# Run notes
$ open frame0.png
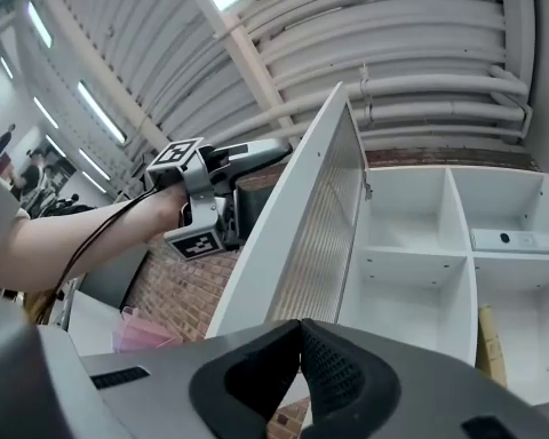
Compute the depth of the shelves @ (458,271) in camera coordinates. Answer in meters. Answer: Maybe 0.28 m.
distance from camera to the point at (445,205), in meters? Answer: 0.41 m.
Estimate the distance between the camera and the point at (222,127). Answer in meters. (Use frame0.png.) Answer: The camera is 1.93 m from the point at (222,127).
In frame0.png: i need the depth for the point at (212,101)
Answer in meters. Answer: 1.69 m from the camera.
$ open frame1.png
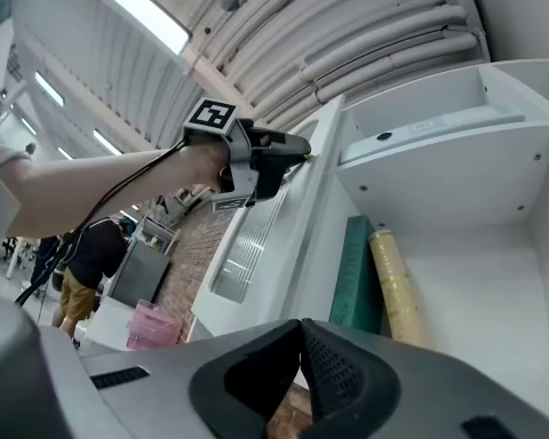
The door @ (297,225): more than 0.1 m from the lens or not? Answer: Yes.
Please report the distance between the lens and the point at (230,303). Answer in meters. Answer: Looks like 0.26 m.
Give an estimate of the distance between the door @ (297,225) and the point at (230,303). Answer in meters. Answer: approx 0.17 m
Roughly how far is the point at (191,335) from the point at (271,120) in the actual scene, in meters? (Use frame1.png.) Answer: Just about 1.51 m.
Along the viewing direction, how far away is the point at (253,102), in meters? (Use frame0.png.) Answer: I'd estimate 1.53 m.
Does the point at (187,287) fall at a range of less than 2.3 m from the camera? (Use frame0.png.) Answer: Yes.
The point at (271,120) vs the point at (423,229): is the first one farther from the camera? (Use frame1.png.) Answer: Yes.
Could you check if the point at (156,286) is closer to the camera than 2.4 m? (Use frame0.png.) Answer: Yes.
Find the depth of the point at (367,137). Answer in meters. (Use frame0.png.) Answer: 1.05 m.
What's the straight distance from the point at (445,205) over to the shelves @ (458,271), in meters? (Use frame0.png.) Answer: ~0.25 m
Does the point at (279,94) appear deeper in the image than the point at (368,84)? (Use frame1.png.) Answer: Yes.
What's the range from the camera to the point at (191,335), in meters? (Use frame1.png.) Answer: 0.35 m, roughly.
